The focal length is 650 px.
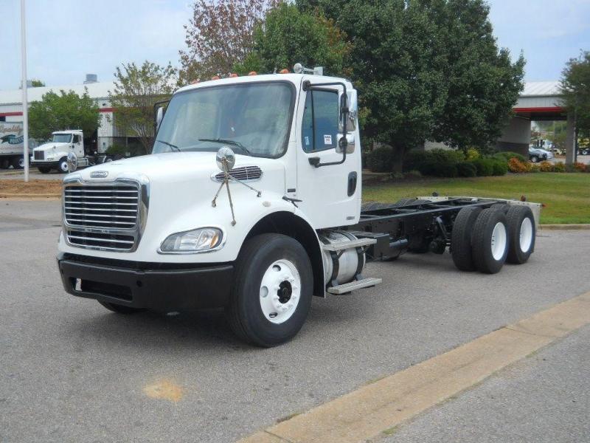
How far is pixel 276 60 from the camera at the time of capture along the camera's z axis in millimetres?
21359

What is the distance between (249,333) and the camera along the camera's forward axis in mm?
5875

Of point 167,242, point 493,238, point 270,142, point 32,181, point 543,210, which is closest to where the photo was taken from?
point 167,242

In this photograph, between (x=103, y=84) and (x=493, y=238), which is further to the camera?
(x=103, y=84)

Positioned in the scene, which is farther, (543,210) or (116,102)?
(116,102)

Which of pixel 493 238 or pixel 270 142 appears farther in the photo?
pixel 493 238

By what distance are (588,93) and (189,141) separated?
3883 centimetres

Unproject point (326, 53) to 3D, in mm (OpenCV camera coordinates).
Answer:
(1030, -5514, 21359)

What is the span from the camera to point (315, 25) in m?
21.5

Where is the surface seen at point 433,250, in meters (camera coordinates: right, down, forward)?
(2.30, 0.48, 10.81)

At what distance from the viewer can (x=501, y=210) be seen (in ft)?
33.9

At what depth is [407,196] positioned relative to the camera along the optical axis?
21453mm

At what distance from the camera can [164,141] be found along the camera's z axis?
23.8 feet

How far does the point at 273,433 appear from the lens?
4.33 m

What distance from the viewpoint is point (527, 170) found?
128ft

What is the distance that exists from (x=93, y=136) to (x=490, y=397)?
52.2 m

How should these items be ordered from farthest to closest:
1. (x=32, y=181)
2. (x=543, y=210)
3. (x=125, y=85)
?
(x=125, y=85) > (x=32, y=181) > (x=543, y=210)

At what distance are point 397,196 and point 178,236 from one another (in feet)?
56.1

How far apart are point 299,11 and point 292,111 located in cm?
1963

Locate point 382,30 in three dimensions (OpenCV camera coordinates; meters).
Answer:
(3.30, -7.20, 24.56)

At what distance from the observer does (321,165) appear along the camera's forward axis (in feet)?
22.7

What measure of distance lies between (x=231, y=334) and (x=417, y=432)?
2662 mm

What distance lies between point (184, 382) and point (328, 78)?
3636 mm
